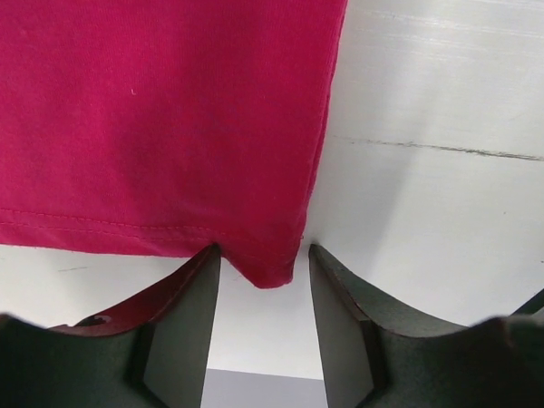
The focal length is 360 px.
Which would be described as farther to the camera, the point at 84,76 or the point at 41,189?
the point at 41,189

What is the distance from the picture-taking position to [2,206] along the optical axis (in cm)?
13.6

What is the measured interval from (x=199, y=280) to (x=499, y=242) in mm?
120

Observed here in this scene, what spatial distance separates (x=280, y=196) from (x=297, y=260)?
1.84 inches

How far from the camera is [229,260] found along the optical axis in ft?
0.496

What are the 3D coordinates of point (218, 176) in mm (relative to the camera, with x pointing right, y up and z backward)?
(-18, 9, -119)

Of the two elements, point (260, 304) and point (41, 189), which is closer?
point (41, 189)

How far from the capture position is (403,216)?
0.136m

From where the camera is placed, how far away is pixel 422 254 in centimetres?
15.2

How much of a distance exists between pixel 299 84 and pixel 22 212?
118 mm

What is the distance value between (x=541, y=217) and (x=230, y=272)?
5.06 inches

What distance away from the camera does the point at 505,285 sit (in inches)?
6.48

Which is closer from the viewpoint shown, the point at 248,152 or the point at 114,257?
the point at 248,152

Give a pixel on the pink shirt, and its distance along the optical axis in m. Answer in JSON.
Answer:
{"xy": [148, 107], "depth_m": 0.103}

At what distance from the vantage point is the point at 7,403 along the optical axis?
0.105 feet

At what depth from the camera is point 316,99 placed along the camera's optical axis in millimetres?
99

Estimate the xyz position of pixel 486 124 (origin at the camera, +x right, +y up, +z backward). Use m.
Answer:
(0.064, 0.024, -0.107)

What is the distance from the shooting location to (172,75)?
0.316 ft
